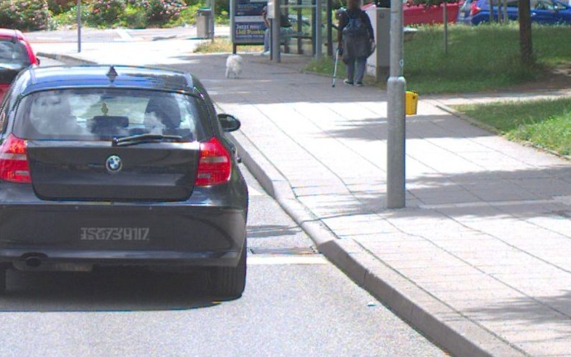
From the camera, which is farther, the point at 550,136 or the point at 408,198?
the point at 550,136

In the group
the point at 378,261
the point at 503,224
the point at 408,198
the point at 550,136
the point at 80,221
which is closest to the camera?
the point at 80,221

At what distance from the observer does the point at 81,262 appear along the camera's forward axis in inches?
565

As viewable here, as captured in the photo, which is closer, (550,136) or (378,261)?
(378,261)

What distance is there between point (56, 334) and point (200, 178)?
1291 mm

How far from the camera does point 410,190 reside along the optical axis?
23.4 m

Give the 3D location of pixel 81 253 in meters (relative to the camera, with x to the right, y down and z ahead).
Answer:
(-1.18, 0.43, 14.40)

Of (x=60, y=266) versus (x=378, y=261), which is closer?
(x=60, y=266)

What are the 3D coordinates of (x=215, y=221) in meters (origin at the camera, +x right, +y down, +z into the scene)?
(-0.40, 0.24, 14.41)

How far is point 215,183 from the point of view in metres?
14.5

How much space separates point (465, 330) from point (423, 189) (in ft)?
27.1

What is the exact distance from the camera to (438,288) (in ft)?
50.2

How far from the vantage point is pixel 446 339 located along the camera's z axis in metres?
13.6

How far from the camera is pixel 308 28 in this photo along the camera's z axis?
58.8 metres

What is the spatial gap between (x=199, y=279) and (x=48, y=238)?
3.28 feet

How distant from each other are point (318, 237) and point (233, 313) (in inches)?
205

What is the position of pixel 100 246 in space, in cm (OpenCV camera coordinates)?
(-107, 39, 1435)

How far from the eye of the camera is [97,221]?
14.3 meters

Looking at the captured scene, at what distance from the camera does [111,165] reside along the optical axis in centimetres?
1440

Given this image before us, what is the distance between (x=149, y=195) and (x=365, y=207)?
7759 millimetres

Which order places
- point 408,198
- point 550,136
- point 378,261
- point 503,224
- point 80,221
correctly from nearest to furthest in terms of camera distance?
1. point 80,221
2. point 378,261
3. point 503,224
4. point 408,198
5. point 550,136

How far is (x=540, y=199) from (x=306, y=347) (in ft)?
29.3

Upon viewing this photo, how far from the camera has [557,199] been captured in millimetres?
22011
